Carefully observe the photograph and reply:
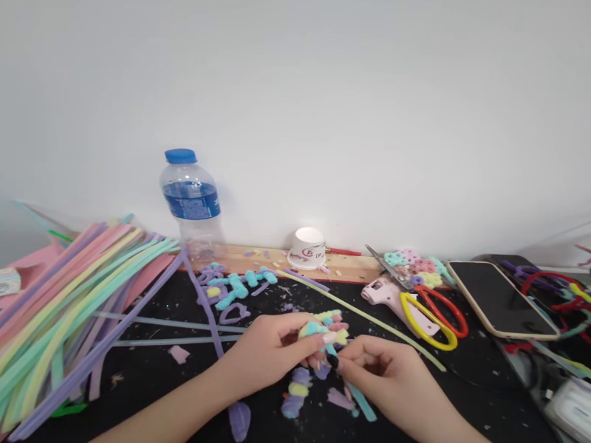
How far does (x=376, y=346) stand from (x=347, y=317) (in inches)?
4.11

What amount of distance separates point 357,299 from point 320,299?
0.186 feet

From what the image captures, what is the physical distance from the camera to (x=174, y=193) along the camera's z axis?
341 mm

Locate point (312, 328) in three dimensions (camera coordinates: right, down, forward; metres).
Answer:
(0.018, 0.145, 0.232)

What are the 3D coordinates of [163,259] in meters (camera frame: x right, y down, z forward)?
(-0.216, 0.084, 0.399)

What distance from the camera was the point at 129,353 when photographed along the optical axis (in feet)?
0.877

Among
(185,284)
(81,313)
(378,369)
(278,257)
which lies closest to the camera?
(378,369)

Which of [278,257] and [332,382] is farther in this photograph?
[278,257]

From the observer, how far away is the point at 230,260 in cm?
41.3

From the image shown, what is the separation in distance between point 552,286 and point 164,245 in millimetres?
625

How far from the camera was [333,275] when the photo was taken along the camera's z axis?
1.268ft

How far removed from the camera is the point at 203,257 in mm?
412

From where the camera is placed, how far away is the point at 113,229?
15.20 inches

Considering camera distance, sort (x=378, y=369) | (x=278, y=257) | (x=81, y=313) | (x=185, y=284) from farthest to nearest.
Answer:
1. (x=278, y=257)
2. (x=185, y=284)
3. (x=81, y=313)
4. (x=378, y=369)

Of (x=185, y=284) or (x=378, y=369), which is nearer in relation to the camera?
(x=378, y=369)

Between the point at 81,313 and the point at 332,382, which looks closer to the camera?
the point at 332,382

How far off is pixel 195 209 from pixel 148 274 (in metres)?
0.166

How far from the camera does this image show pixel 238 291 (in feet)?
1.087

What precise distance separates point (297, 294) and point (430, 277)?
0.724 ft

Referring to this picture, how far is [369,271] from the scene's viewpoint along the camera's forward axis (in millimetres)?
402

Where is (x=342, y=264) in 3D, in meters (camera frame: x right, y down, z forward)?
(0.086, 0.103, 0.412)

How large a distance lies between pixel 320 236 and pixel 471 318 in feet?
0.912

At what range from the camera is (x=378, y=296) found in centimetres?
32.5
